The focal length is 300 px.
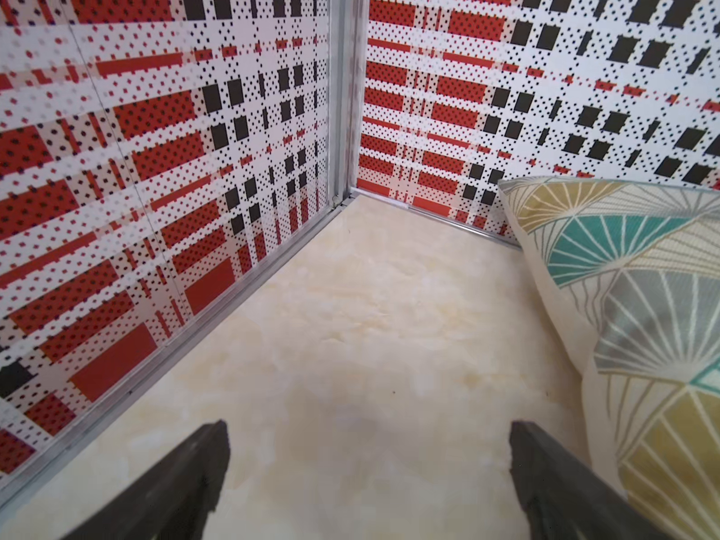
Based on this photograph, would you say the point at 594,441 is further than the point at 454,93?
No

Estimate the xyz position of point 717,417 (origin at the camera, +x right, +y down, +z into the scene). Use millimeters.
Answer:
(167, 64, 138)

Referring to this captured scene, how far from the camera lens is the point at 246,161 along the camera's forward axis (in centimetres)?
35.7

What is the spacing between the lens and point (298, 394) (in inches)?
10.52

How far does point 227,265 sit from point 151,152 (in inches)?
6.24

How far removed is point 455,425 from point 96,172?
33.8 centimetres

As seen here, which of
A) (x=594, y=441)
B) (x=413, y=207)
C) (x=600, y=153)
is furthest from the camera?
(x=413, y=207)

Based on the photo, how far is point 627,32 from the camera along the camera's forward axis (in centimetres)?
32.0

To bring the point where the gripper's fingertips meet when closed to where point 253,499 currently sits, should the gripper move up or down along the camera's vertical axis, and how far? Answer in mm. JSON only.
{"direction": "down", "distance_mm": 99}

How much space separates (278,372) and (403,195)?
0.379m

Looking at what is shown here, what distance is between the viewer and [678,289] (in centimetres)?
17.8

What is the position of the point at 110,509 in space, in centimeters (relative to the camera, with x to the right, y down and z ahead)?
(-5.0, 4.5, 6.2)

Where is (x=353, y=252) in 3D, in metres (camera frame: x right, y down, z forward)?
(-0.008, -0.023, 0.411)

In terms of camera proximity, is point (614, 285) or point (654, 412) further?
point (614, 285)

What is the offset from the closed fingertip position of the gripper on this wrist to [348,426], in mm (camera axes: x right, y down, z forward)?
(-11, 72, 157)

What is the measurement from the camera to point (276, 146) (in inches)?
15.52

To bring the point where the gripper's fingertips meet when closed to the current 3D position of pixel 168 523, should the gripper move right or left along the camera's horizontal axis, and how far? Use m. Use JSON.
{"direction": "left", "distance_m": 0.048}

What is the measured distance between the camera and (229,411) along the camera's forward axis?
252 millimetres

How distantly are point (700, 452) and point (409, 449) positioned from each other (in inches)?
6.62

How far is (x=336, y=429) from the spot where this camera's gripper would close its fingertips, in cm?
17.2

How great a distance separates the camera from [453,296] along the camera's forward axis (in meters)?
0.368

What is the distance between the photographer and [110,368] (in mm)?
286

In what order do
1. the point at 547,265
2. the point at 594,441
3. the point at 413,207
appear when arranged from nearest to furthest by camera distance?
the point at 594,441 < the point at 547,265 < the point at 413,207

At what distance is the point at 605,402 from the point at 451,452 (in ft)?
0.379

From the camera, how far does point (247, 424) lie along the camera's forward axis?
0.806 ft

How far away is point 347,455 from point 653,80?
487 millimetres

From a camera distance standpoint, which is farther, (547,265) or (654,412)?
(547,265)
